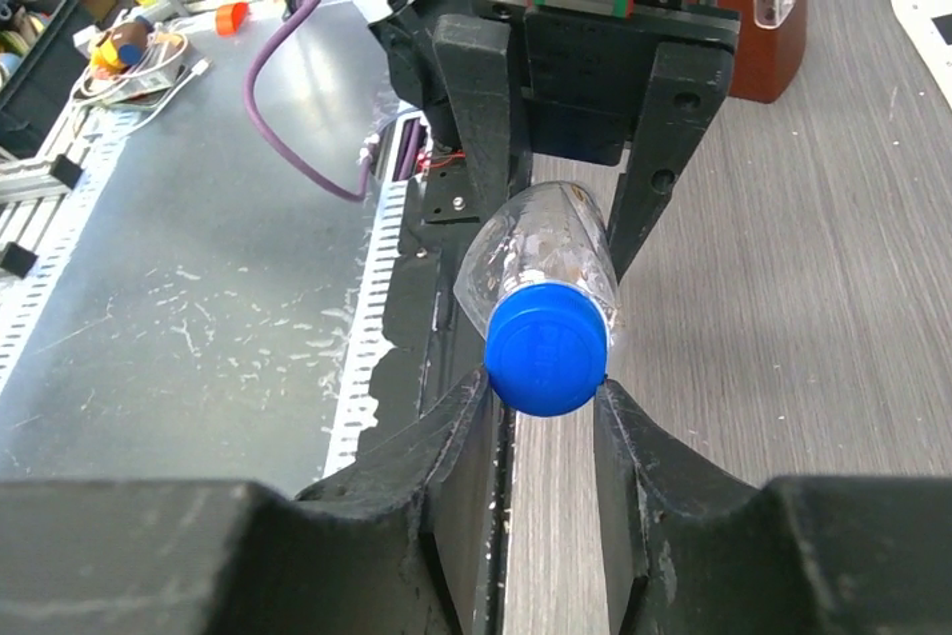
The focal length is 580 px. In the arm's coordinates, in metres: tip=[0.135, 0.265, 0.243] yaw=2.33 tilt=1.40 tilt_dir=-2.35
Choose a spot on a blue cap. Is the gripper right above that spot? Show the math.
Blue cap: at (544, 356)
Going straight down, the gripper lands at: (542, 387)
Error right in the image ≈ 0.003 m
Error up in the image ≈ 0.004 m
Image right, in the arm's axes = (cos(yaw), sin(yaw)) = (cos(2.33), sin(2.33)) = (-0.688, 0.725)
Image up, in the arm's axes = (-sin(yaw), cos(yaw)) = (-0.725, -0.688)
Move = error right × image right + error up × image up = 0.003 × (-0.688, 0.725) + 0.004 × (-0.725, -0.688) = (-0.005, -0.001) m
New position = tip + move = (0.135, 0.265) + (-0.005, -0.001) = (0.130, 0.264) m
Length of the move = √((-0.005)² + (-0.001)²) = 0.005 m
Lined up (within 0.02 m)? 0.005 < 0.02, so yes
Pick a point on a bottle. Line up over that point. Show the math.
Bottle: at (536, 283)
Going straight down, the gripper lands at: (542, 387)
Error right in the image ≈ 0.002 m
Error up in the image ≈ 0.023 m
Image right, in the arm's axes = (cos(yaw), sin(yaw)) = (cos(2.33), sin(2.33)) = (-0.688, 0.725)
Image up, in the arm's axes = (-sin(yaw), cos(yaw)) = (-0.725, -0.688)
Move = error right × image right + error up × image up = 0.002 × (-0.688, 0.725) + 0.023 × (-0.725, -0.688) = (-0.018, -0.014) m
New position = tip + move = (0.135, 0.265) + (-0.018, -0.014) = (0.117, 0.251) m
Length of the move = √((-0.018)² + (-0.014)²) = 0.023 m
Already lined up (within 0.02 m)? 0.023 ≥ 0.02, so no
